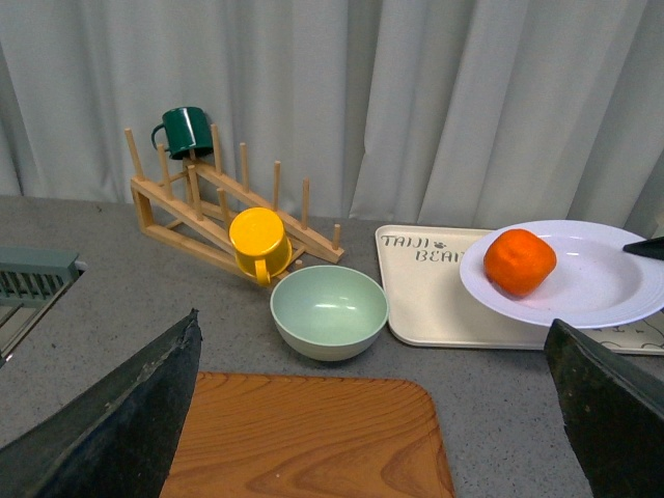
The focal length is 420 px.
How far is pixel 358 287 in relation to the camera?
0.525 meters

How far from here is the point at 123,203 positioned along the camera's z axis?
30.28 inches

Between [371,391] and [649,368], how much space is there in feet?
1.152

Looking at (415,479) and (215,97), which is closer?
(415,479)

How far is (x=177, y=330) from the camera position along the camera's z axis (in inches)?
3.52

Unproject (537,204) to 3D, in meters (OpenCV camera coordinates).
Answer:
(0.364, -0.089, 0.726)

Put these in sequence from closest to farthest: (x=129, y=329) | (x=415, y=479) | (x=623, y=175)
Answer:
(x=415, y=479) → (x=129, y=329) → (x=623, y=175)

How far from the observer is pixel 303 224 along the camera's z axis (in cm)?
64.7

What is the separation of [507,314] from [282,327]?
0.246 metres

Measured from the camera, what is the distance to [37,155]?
28.07 inches

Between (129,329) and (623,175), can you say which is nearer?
(129,329)

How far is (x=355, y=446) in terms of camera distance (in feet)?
1.247

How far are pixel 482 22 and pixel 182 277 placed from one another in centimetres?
54.9

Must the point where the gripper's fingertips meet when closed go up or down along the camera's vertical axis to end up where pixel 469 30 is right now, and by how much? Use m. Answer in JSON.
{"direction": "up", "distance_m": 0.330}

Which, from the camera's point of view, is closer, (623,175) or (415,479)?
(415,479)

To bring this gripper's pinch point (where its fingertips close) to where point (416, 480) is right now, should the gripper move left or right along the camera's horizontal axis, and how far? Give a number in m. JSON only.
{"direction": "right", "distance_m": 0.064}

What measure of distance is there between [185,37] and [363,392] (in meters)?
0.564

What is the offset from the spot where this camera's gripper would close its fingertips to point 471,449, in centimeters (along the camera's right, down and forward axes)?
(12.3, 16.7, 28.9)

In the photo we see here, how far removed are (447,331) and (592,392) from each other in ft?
1.507

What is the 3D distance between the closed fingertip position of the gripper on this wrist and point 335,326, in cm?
41.8

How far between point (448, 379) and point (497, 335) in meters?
0.106

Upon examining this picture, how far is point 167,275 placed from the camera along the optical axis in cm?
59.5

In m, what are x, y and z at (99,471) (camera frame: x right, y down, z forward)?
(-0.036, 0.033, 0.063)

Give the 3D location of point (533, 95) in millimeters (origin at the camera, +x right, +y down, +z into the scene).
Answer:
(310, -244, 629)

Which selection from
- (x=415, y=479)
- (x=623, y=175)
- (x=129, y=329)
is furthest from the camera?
(x=623, y=175)

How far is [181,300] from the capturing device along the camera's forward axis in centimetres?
55.0

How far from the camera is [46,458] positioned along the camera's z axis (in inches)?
2.31
